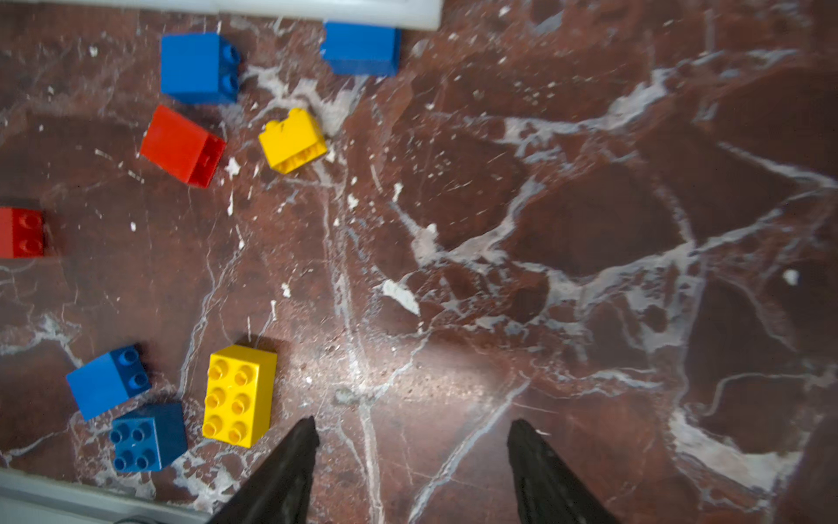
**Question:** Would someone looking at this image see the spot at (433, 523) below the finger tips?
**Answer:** Yes

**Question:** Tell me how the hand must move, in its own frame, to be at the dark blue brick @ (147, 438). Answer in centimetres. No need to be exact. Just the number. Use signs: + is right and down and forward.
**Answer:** [-16, 9, 6]

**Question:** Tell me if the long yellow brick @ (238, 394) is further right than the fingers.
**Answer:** No

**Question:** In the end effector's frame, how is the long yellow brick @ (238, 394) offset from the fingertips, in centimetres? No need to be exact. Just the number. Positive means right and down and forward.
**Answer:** [-10, 6, 6]

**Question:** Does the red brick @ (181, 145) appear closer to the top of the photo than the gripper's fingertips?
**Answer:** Yes

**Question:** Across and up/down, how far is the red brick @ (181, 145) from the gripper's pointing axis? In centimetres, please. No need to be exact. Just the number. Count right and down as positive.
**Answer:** [-13, -7]

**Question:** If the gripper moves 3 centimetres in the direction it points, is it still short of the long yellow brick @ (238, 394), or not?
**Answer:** Yes

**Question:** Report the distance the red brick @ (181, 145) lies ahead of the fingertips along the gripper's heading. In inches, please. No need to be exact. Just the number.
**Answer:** 5

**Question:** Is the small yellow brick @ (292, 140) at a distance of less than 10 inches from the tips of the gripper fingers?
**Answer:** Yes

